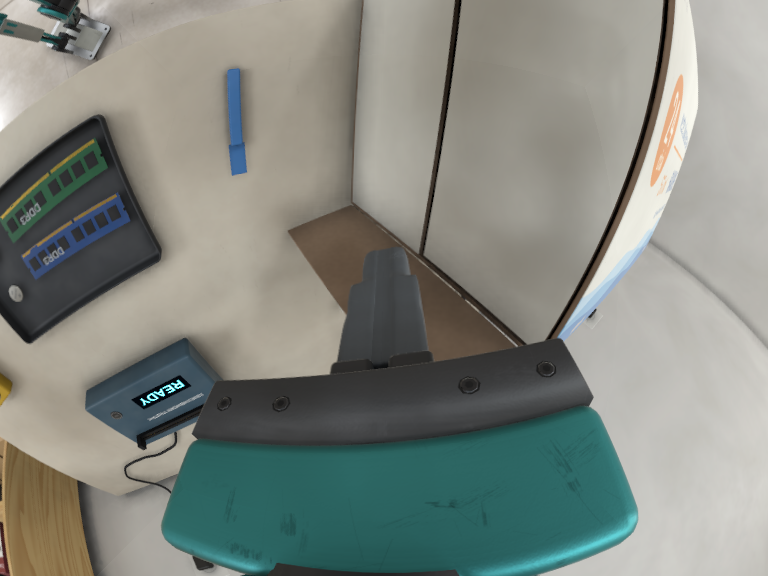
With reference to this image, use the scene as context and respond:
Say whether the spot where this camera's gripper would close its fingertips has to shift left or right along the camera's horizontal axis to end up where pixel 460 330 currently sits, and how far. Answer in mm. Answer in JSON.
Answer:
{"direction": "right", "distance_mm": 49}

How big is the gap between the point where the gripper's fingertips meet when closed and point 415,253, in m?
0.108

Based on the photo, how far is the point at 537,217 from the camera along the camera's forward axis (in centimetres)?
14.6

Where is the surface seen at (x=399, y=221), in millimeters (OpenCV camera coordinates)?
(14, -60, 262)

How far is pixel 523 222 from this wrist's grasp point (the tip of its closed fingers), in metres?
0.083

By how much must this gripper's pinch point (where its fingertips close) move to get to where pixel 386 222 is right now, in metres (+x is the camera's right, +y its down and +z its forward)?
(0.000, -0.055, 0.128)

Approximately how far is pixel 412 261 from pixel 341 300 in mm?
69

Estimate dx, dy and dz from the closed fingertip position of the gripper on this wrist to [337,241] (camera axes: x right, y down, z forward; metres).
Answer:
(-0.047, -0.036, 0.124)

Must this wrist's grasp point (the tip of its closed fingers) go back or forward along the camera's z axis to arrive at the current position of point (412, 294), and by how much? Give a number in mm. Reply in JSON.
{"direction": "back", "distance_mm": 46}

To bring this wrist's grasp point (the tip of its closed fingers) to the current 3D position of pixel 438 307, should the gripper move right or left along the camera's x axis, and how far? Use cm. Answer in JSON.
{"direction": "right", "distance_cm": 3.6}

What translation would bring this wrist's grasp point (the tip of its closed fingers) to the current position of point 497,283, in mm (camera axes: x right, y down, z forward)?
(72, 5, 34)

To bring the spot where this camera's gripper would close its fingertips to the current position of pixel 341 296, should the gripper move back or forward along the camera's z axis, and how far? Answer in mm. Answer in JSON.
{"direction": "forward", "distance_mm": 73}

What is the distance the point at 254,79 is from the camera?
195mm

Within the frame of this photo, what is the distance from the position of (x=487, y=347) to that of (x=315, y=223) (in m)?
0.213

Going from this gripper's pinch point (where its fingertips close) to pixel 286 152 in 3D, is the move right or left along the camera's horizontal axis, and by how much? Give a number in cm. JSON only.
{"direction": "left", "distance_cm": 9.7}

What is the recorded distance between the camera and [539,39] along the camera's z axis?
9.9cm

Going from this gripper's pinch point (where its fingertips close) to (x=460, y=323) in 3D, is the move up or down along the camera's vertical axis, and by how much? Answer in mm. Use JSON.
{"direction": "down", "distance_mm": 33}

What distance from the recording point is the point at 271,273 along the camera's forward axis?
1.077ft

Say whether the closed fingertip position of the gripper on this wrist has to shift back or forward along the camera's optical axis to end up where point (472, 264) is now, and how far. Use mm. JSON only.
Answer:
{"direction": "forward", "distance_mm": 49}

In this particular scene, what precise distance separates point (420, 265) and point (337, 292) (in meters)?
0.072
